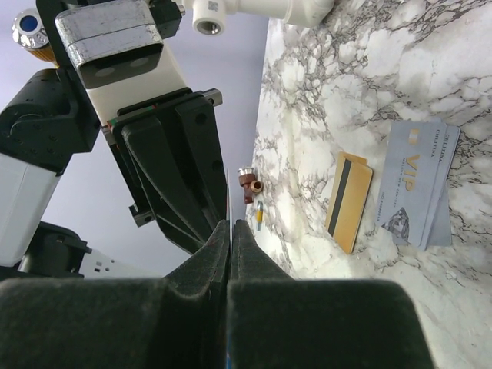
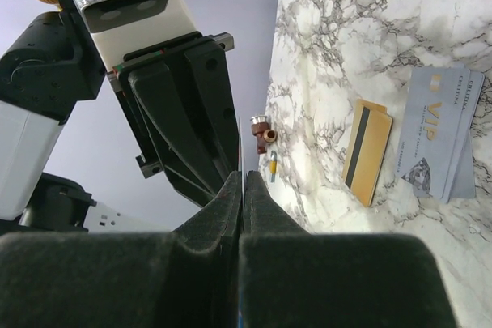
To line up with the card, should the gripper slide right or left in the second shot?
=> Right
